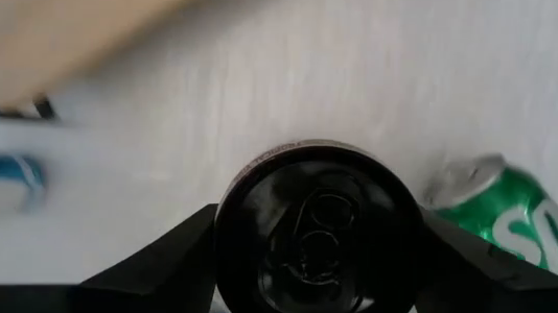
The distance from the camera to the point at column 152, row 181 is 27.1 centimetres.
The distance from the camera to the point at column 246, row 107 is 26.2 centimetres.
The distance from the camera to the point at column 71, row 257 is 27.9 centimetres.
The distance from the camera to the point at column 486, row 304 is 6.3 centimetres.
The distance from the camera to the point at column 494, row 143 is 25.0 centimetres.
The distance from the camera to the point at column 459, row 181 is 23.0 centimetres.
